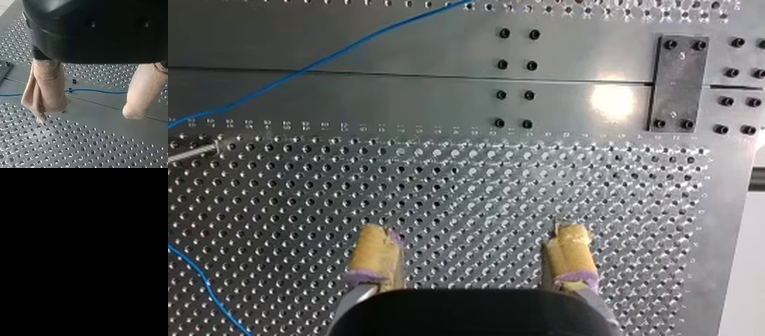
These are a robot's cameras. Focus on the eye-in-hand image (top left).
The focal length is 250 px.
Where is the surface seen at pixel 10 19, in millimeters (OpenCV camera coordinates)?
(-220, -193, 739)

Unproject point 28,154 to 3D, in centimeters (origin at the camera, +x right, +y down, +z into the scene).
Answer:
(-10.4, 13.1, 45.6)

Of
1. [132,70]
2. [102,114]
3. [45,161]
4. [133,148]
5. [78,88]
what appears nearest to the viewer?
[45,161]

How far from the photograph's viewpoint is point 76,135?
0.493m

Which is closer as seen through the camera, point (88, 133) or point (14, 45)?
point (88, 133)

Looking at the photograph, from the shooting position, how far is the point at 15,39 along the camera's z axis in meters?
0.677

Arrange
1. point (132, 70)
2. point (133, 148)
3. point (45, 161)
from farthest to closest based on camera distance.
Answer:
1. point (132, 70)
2. point (133, 148)
3. point (45, 161)

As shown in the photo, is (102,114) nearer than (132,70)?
Yes

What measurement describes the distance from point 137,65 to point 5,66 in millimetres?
337

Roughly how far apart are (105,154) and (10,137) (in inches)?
7.39

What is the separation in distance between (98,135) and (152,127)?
11.8cm

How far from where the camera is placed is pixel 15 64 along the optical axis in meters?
0.613

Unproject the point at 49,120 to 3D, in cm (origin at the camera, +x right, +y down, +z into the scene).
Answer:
(-7.1, 7.6, 51.1)

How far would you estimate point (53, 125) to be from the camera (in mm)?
504

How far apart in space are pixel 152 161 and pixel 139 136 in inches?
2.21

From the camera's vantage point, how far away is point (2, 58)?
2.045 feet

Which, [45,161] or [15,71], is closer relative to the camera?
[45,161]

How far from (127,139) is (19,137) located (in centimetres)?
21.2

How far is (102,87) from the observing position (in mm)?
588

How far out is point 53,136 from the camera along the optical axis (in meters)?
0.487

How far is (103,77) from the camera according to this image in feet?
2.006

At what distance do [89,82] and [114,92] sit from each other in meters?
0.064

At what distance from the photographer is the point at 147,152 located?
480 millimetres
